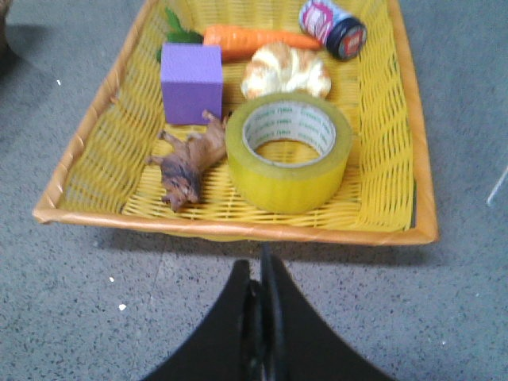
> With respect to the TCP, which is closer, the carrot at <239, 41> or the tape at <278, 186>? Return JSON.
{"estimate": "tape"}
> Tell me whether the jaws would still fall short of the purple block at <191, 67> once pushed 60 centimetres along their axis. Return JSON.
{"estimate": false}
> What two moves in the plane perpendicular to the gripper's axis would put the TCP in line with the purple block at <191, 67>? In centimeters, please. Return JSON. Count right and up as positive.
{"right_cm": -6.5, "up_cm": 4.1}
